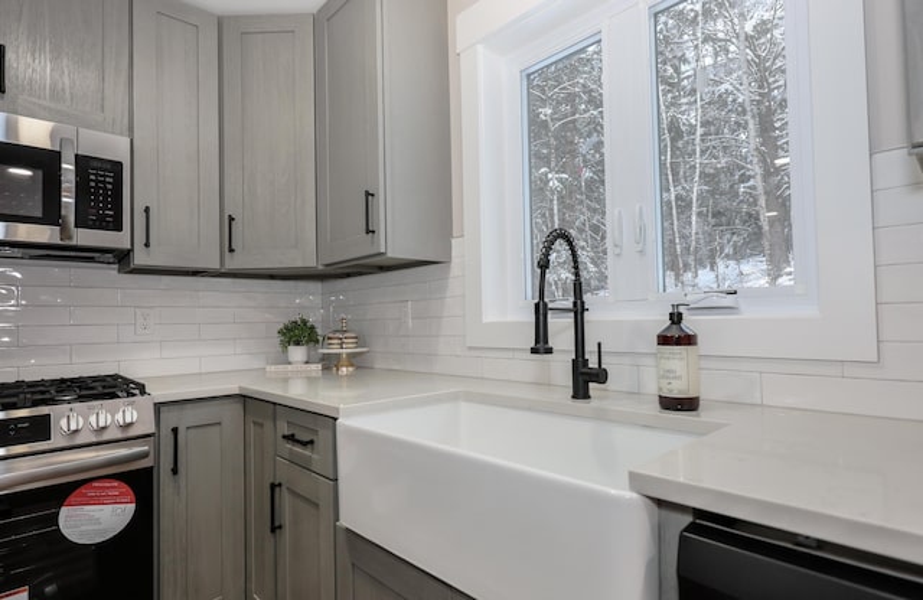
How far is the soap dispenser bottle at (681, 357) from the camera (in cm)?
119.8
